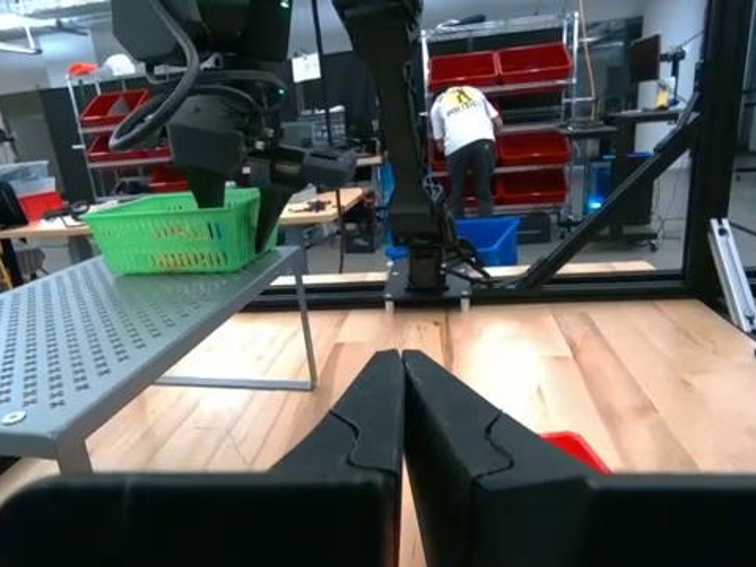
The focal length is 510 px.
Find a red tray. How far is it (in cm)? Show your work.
Location: (534, 63)
Opposite edges: (500, 67), (572, 59)
Apparent size = sqrt((572 - 500)**2 + (67 - 59)**2) = 72 px
True size ~ 48.2 cm
Depth = focal length * true size / apparent size = 510 * 48.2 / 72 = 341.4 cm
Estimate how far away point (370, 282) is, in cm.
81.2
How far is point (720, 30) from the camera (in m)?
0.58
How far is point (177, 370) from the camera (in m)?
0.62
